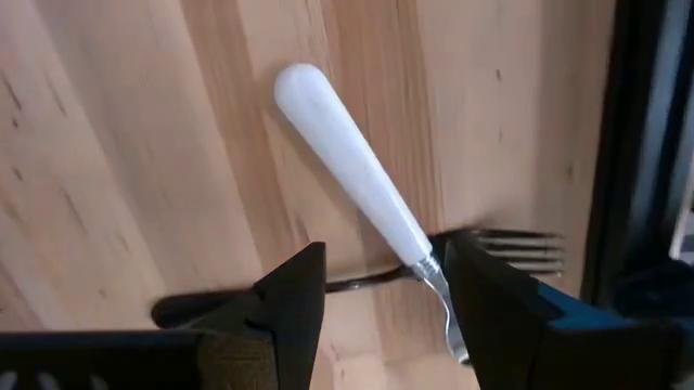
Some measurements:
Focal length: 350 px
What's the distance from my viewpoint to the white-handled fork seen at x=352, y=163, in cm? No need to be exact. around 13 centimeters
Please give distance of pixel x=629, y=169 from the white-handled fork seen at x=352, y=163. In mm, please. around 105 millimeters
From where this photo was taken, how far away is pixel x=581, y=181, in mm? around 144 millimeters
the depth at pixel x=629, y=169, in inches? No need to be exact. around 5 inches
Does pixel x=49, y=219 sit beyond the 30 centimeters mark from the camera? no
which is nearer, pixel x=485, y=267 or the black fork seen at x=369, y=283 pixel x=485, y=267
